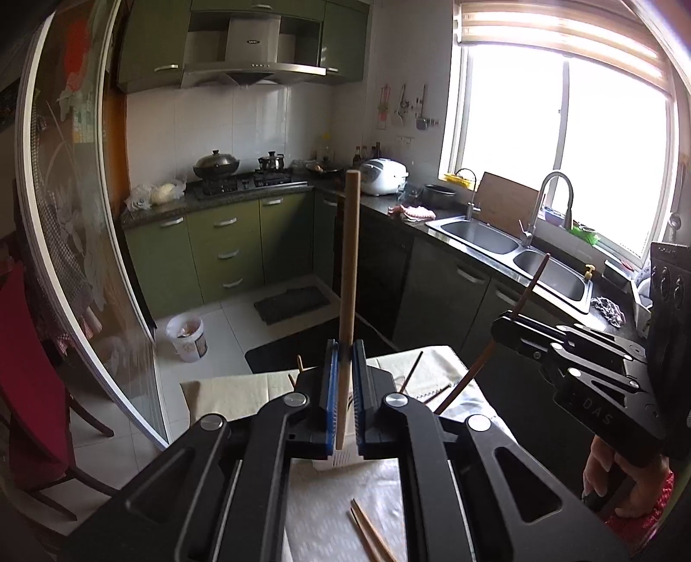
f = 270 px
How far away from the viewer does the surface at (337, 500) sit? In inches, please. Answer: Approximately 12.4 in.
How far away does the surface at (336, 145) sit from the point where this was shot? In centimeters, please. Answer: Approximately 206.0 cm.
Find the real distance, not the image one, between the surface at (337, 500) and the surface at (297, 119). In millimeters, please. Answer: Approximately 2341 mm.
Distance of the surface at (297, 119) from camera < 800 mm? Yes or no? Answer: No.
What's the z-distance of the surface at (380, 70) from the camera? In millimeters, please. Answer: Approximately 1526 mm.
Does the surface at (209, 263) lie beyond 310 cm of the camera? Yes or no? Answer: No.
